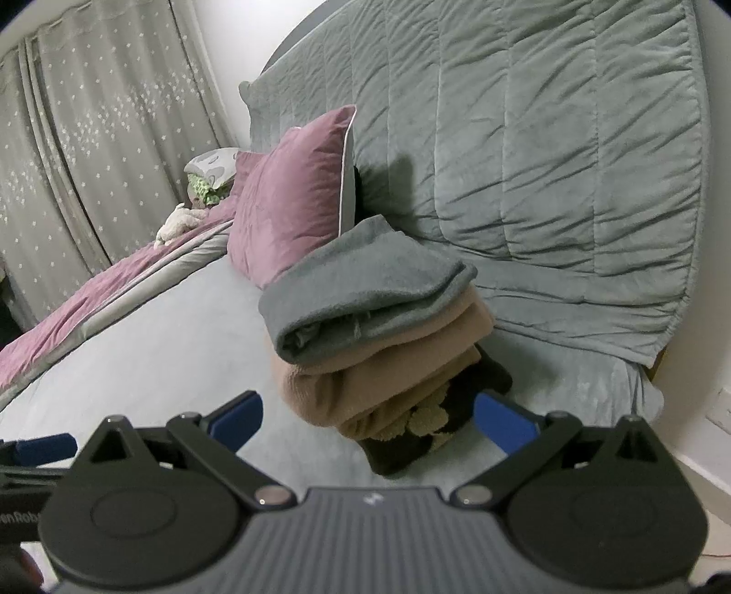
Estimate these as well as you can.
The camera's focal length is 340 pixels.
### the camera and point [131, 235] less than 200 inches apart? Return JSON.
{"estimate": true}

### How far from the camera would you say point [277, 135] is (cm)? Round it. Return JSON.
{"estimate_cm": 117}

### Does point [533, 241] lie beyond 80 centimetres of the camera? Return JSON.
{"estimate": false}

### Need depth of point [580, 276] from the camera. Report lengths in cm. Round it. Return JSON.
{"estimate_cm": 38}

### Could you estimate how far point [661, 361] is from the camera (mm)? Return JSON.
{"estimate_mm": 332}

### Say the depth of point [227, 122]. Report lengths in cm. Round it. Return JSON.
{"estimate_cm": 219}

